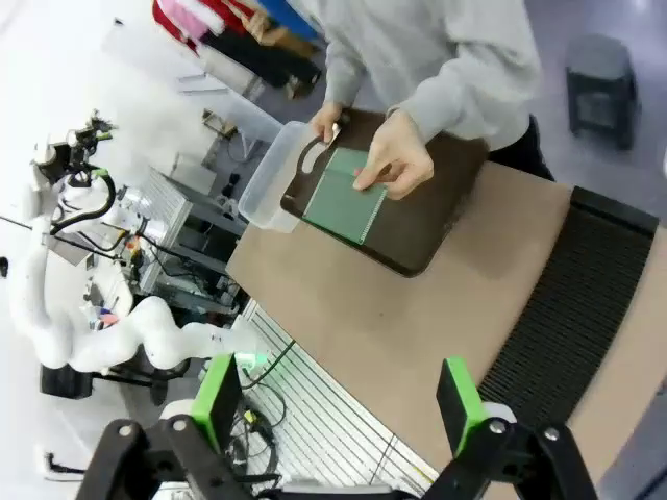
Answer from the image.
Verify: the point at (100,252) has smaller depth from the camera than the point at (265,373). True or false?
False
How much farther off is the point at (242,26) than the point at (347,108)?
1.5 meters
Estimate how far from the lens the point at (165,253) is.
2.0 meters
Q: distance between the point at (287,143) and the point at (265,373)?
0.7 meters
